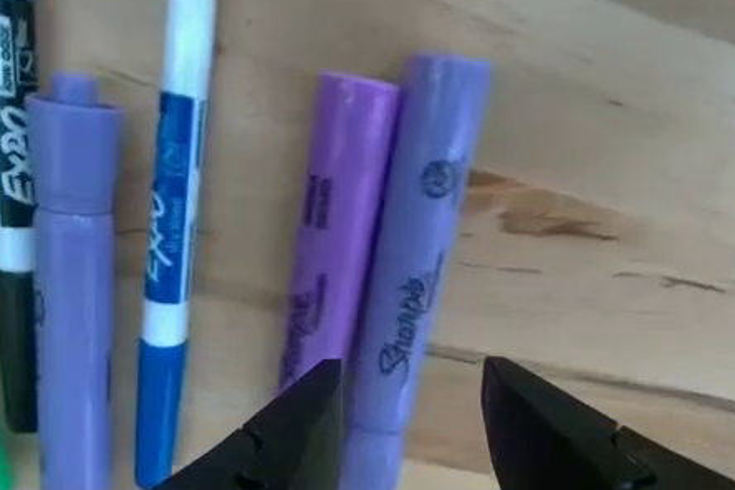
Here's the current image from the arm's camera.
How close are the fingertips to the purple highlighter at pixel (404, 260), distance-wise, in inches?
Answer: Around 1.1 inches to the purple highlighter at pixel (404, 260).
